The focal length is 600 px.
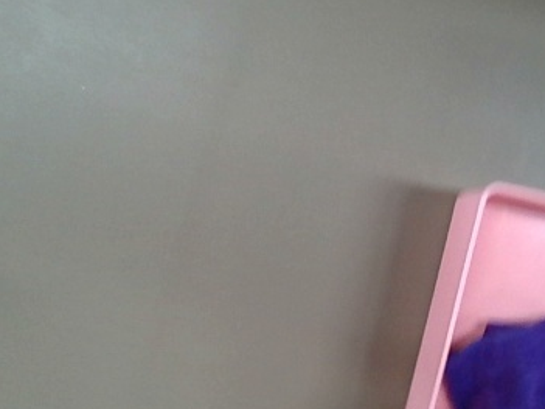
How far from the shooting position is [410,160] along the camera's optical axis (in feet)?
1.907

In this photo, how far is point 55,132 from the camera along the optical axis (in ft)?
1.918

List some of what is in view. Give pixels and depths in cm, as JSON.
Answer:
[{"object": "purple cloth", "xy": [530, 377], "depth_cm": 55.9}, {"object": "pink bin", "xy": [447, 336], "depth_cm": 49.9}]

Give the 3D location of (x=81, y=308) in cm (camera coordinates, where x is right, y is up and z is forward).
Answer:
(-18.9, -10.4, 59.6)

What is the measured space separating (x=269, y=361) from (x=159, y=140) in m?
0.242

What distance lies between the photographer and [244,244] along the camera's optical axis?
1.930ft

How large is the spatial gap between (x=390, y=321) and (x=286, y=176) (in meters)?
0.178

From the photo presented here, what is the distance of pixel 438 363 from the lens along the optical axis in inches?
19.90

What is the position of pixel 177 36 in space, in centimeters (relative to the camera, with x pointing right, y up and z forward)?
(-8.8, 15.6, 57.7)

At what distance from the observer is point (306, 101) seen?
0.578 meters

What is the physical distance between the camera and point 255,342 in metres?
0.596

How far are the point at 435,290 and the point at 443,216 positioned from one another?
0.073 m

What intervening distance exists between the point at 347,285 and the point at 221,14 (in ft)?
0.932

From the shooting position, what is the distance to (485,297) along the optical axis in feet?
1.936

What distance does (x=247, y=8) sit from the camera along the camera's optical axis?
574 millimetres
